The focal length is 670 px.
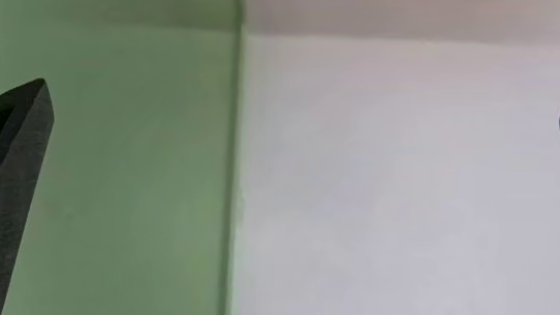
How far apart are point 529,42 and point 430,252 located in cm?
14.3

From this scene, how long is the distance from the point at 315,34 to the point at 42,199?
0.19 m

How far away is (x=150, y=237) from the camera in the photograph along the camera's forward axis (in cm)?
38.8

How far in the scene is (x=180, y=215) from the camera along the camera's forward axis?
391mm

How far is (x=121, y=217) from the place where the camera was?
0.39m

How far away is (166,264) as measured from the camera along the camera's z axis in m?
0.39

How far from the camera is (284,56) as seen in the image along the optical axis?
408mm

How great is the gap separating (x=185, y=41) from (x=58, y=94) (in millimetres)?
83

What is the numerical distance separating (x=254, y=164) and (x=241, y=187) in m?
0.02

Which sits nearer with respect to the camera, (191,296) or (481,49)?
(191,296)

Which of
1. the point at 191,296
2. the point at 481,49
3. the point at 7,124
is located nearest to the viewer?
the point at 7,124

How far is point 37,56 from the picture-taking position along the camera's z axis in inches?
15.71

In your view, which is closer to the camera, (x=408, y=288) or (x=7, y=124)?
(x=7, y=124)

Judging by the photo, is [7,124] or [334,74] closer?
[7,124]

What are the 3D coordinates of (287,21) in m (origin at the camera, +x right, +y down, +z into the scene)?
(0.004, -0.084, 0.411)

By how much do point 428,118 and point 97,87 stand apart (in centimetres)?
19.9

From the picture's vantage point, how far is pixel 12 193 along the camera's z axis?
3.96 inches

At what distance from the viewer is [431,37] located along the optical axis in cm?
41.3

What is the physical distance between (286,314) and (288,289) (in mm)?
14

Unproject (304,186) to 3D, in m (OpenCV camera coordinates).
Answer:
(0.013, 0.017, 0.398)

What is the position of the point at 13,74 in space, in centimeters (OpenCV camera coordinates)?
(-16.2, -5.0, 39.7)

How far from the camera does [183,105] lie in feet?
1.31

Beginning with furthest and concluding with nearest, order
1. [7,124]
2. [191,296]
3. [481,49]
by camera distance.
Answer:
[481,49]
[191,296]
[7,124]
